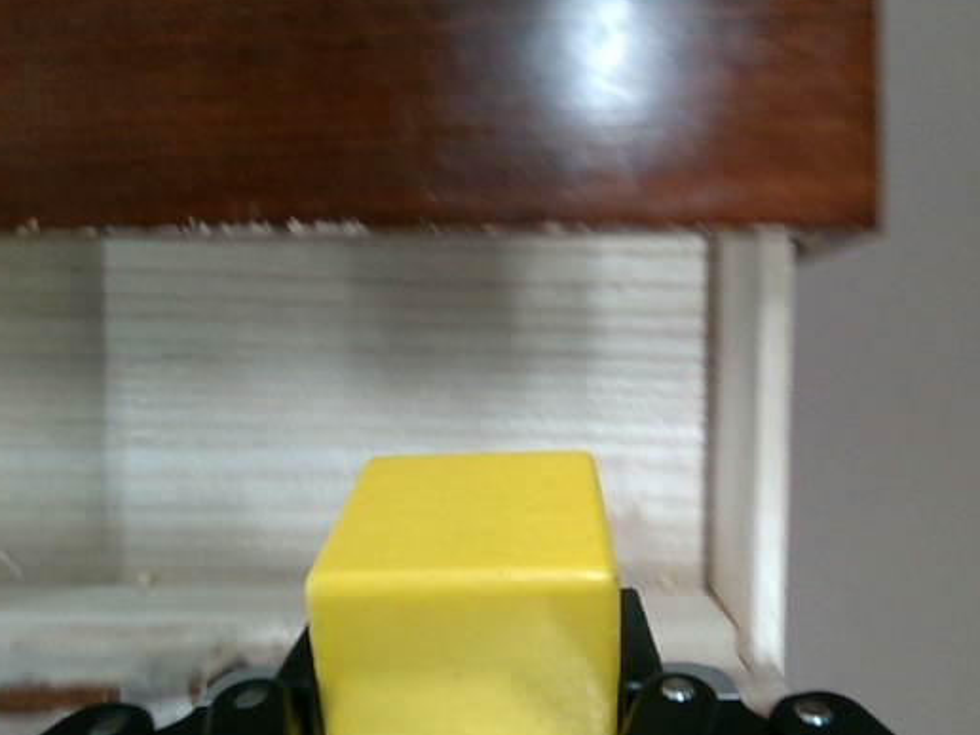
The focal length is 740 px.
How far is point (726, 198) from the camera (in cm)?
17.7
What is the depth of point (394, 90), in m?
0.18
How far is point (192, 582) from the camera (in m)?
0.28
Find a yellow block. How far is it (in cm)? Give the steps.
Location: (464, 585)
Edges: (310, 630), (618, 630)
Span in pixels = 618 - 310 = 308 px
Physical span ≈ 5.0 cm
Depth = focal length × physical span / span in pixels = 740 × 5.0 / 308 = 12.0 cm
